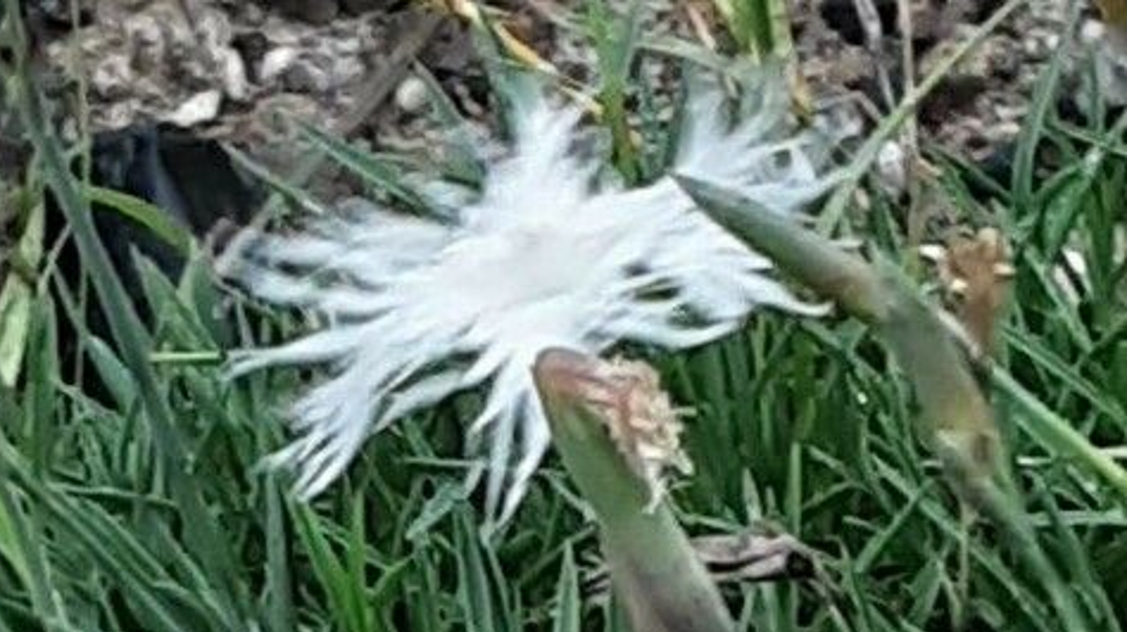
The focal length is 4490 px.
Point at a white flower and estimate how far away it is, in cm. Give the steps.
Position in the image: (519, 283)
Edges: (238, 369), (809, 165)
Size in the image = sqrt((809 - 238)**2 + (369 - 165)**2) = 606 px
Physical size ~ 3.2 cm
Distance from the camera = focal length * physical size / size in the image = 4490 * 3.2 / 606 = 23.7 cm
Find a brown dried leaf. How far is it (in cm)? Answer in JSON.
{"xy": [754, 557], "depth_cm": 22.6}
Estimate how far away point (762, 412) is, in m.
0.313
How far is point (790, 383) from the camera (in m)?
0.315
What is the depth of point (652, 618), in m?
0.199
